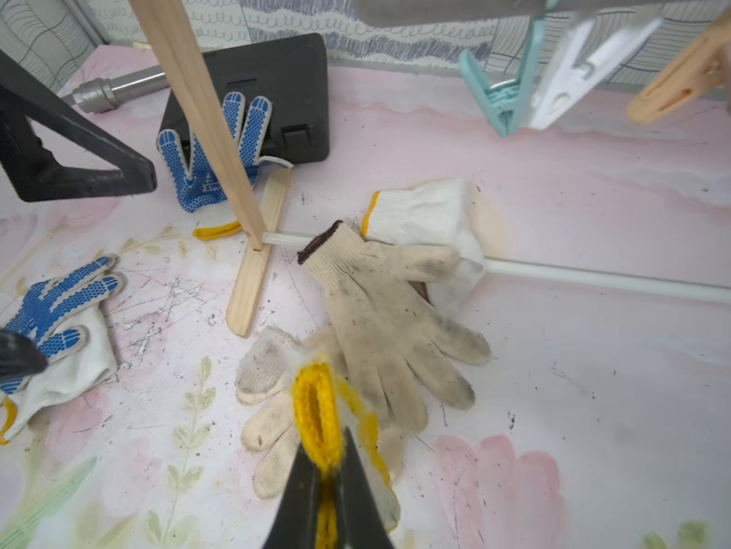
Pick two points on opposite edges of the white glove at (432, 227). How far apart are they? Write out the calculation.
Physical span ≈ 13.5 cm
Edges: (394, 189), (482, 276)
Span in pixels = √((482 − 394)² + (276 − 189)²) = 124 px
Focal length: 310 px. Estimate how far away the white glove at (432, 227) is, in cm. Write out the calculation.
Depth = focal length × physical span / span in pixels = 310 × 13.5 / 124 = 33.8 cm
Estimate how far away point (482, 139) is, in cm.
41.3
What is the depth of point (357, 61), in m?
0.530
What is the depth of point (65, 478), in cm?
31.7
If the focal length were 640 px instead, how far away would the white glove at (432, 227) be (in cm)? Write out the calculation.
Depth = focal length × physical span / span in pixels = 640 × 13.5 / 124 = 69.7 cm
